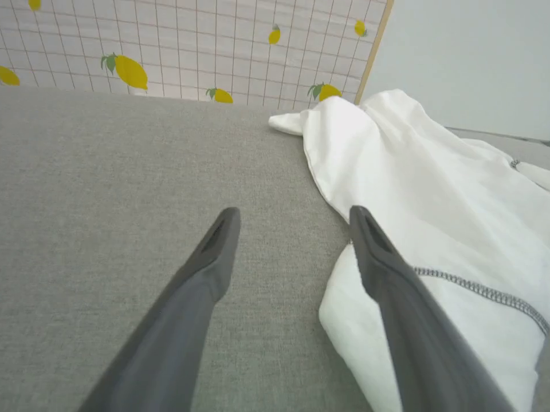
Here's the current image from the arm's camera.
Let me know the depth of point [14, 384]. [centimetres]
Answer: Close to 12.3 centimetres.
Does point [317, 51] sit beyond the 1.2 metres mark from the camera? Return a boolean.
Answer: false
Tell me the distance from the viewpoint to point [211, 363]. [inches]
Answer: 5.6 inches, roughly.
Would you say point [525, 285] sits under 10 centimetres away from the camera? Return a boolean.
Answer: false
